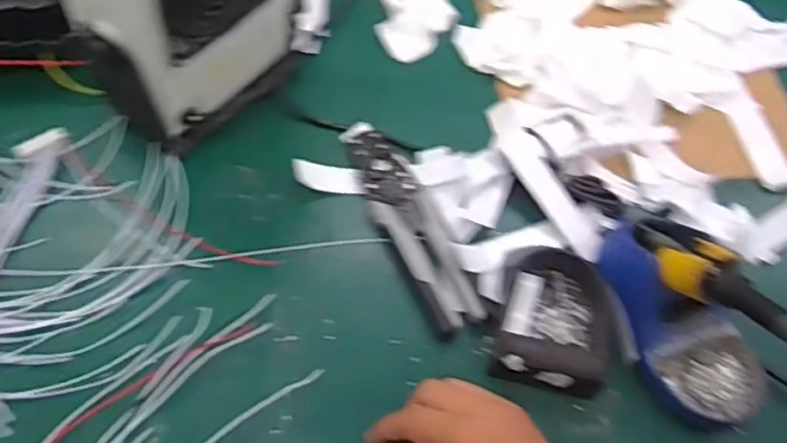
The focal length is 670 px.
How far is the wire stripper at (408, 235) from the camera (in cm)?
53.7
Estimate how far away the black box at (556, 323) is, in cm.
48.8
